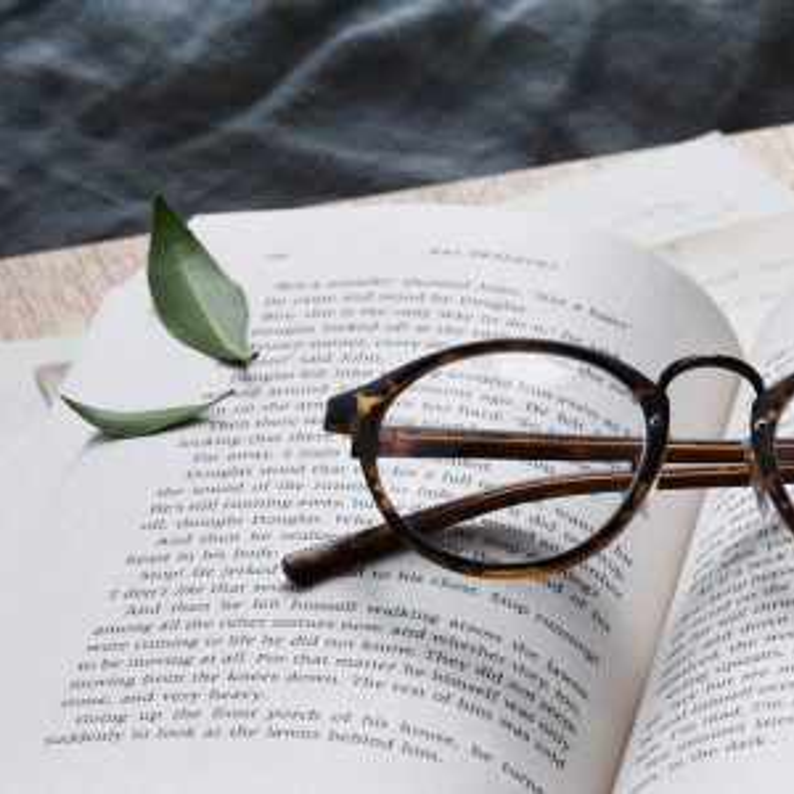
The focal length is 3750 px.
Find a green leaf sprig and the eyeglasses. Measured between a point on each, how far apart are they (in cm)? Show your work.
Green leaf sprig: pixel (183, 318), depth ≈ 69.9 cm
Eyeglasses: pixel (607, 451), depth ≈ 66.3 cm
Difference across the image ≈ 8.5 cm
Depth difference = 69.9 - 66.3 = 3.6 cm
Distance = sqrt(difference across the image^2 + depth difference^2) = sqrt(8.5^2 + 3.6^2) = 9.2 cm
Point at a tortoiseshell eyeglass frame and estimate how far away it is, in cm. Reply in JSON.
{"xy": [702, 467], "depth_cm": 67.1}
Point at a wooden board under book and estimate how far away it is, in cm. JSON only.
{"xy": [88, 268], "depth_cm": 78.7}
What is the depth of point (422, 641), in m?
0.627
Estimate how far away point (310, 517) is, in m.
0.651
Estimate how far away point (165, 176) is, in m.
0.903
